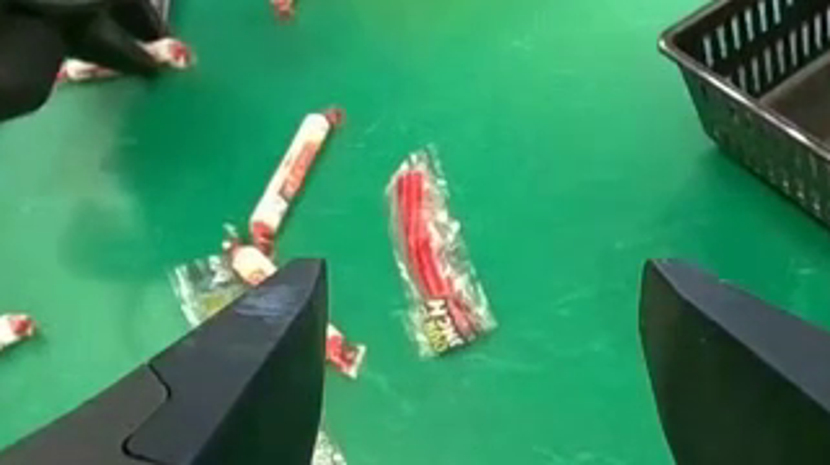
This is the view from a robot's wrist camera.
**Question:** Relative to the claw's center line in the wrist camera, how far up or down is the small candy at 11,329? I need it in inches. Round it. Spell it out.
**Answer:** Five inches down

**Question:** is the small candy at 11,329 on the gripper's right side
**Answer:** No

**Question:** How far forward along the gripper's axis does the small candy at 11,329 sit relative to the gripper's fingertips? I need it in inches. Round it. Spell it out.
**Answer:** Eight inches

